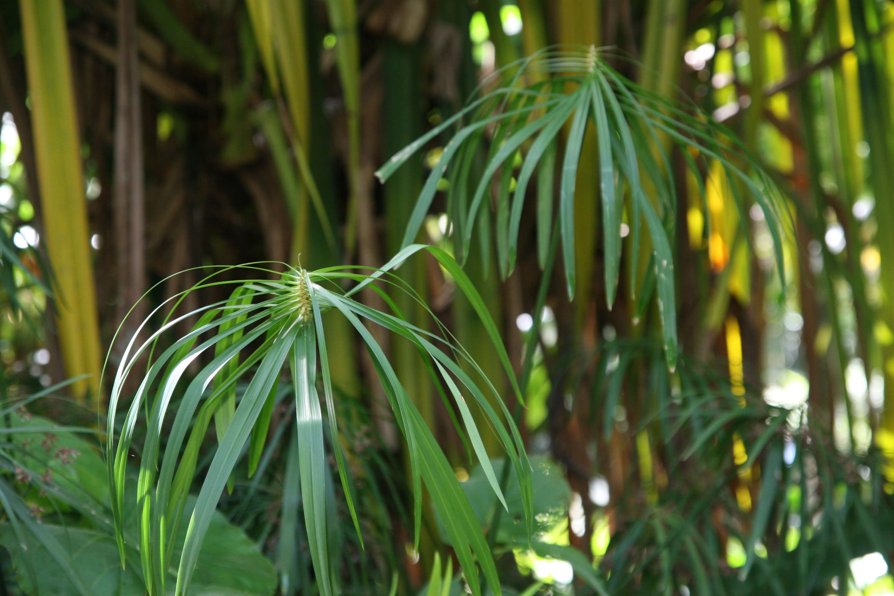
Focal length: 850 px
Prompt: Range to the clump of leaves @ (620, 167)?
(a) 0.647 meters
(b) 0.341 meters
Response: (a)

